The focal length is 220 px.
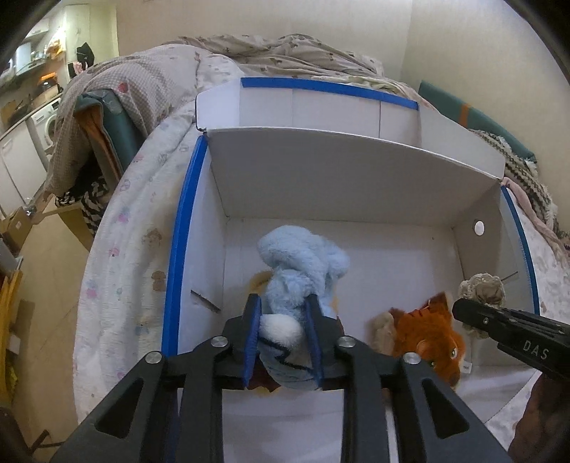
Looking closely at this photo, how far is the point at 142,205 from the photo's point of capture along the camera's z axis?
304 mm

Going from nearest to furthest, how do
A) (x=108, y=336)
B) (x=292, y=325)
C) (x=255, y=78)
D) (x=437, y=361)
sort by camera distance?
(x=292, y=325) < (x=437, y=361) < (x=108, y=336) < (x=255, y=78)

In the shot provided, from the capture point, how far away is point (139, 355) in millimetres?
174

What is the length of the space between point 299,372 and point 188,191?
0.120 meters

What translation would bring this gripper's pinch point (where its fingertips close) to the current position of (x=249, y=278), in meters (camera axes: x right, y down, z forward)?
(-0.034, 0.002, 0.092)

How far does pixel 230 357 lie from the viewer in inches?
2.85

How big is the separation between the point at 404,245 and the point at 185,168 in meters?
0.383

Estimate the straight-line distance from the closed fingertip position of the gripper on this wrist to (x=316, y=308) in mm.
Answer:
32

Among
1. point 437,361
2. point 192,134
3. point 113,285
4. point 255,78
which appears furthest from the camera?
point 192,134

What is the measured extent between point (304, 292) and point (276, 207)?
5.27 inches

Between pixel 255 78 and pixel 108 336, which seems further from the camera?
pixel 255 78

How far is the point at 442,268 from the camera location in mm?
238

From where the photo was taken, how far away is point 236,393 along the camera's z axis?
17.0 cm

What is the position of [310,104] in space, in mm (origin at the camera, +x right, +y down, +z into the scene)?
(47, -235, 318)

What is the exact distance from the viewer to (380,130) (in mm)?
339

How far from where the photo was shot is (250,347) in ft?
0.253

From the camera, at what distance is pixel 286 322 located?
97 mm

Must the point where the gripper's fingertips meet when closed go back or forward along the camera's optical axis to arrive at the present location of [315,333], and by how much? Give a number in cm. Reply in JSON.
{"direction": "back", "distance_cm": 4.5}

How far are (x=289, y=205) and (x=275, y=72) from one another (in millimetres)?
1137

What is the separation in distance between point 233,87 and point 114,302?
1.089ft

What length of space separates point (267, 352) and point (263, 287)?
6.7cm

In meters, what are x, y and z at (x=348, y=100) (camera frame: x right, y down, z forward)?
(0.117, -0.251, 0.316)

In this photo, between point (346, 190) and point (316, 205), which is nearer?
point (346, 190)

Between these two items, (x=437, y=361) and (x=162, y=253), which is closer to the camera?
(x=437, y=361)

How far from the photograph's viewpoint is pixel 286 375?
10.0 cm

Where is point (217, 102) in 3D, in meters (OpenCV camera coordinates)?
(-0.066, -0.144, 0.184)

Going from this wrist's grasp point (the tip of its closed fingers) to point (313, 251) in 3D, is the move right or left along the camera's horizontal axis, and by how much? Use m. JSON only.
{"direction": "right", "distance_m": 0.019}
